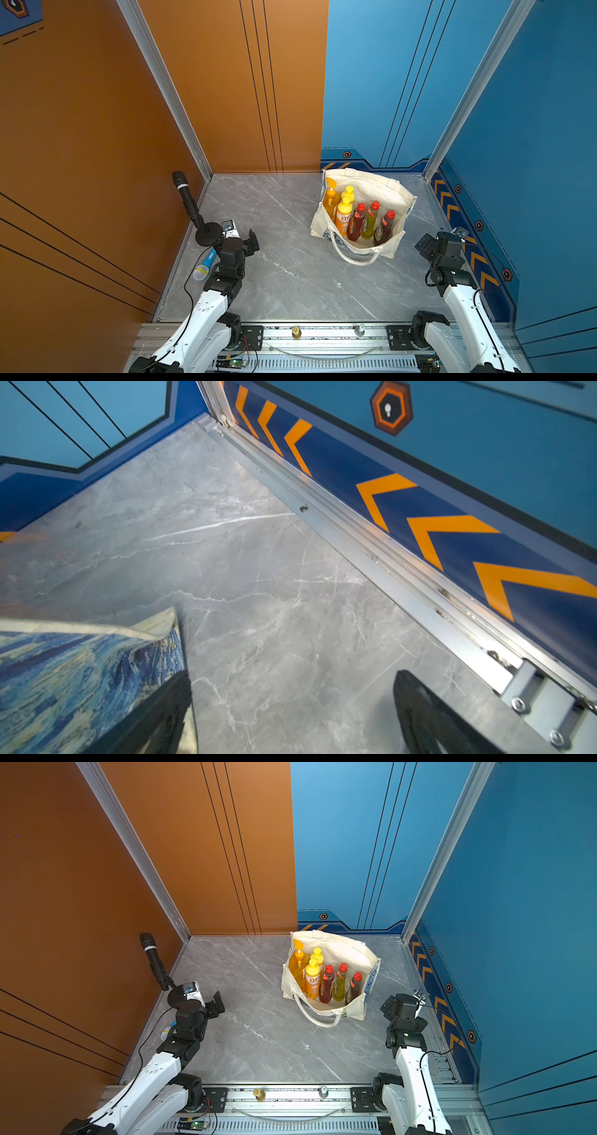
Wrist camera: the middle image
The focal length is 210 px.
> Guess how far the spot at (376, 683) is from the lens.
19.4 centimeters
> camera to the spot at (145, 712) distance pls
7.0 centimeters
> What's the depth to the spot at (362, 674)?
19.9 centimeters
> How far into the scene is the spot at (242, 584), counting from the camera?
25.7 centimeters
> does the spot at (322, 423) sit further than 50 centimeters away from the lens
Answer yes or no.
no
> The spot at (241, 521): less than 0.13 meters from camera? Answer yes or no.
no
